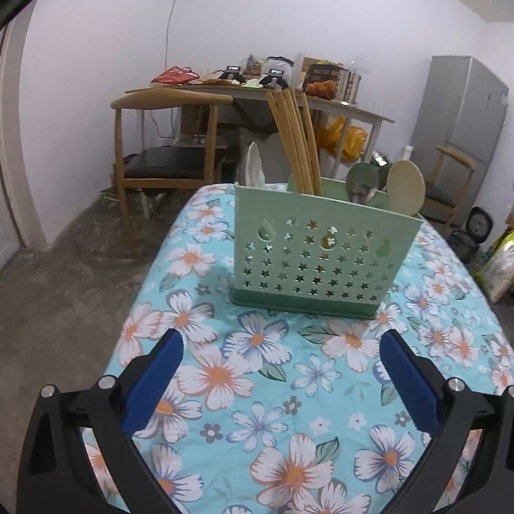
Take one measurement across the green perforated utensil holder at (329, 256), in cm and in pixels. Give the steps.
Physical size ≈ 15.7 cm
Edges: (316, 314), (331, 179)
Size in pixels = √((331 - 316)² + (314 - 179)²) = 136 px
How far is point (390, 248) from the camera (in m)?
0.23
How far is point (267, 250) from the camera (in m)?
0.24
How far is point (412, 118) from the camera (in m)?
1.83
